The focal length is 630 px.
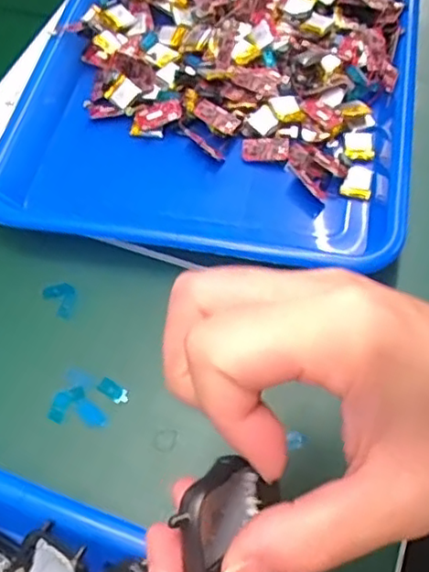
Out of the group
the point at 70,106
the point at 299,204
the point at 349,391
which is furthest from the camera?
the point at 70,106

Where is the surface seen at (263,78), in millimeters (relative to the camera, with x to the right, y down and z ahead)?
(33, -139, 412)

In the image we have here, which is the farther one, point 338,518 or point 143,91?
point 143,91

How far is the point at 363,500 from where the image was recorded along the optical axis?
181mm

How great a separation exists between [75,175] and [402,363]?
0.286 m

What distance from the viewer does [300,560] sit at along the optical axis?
7.13 inches

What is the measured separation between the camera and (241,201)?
0.388 metres

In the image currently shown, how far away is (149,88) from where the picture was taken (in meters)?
0.426

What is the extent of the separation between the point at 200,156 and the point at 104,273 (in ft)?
0.315

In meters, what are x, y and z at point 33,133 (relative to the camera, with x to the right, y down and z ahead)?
(-0.118, -0.100, 0.418)

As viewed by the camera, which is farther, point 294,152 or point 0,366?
point 294,152

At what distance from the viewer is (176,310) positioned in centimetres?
19.7

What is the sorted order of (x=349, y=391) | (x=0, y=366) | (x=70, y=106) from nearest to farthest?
1. (x=349, y=391)
2. (x=0, y=366)
3. (x=70, y=106)

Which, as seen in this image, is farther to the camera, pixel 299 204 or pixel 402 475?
pixel 299 204

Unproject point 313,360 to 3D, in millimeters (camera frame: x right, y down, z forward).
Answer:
(27, 20, 169)

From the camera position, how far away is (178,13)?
1.501ft

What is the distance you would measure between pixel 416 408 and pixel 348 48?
0.313 m

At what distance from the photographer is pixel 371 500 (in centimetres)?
18.1

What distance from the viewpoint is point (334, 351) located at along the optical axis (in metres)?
0.168

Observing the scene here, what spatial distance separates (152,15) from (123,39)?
34 millimetres

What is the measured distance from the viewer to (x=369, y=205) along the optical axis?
1.251ft

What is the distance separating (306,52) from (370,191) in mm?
110

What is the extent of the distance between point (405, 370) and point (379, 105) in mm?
280
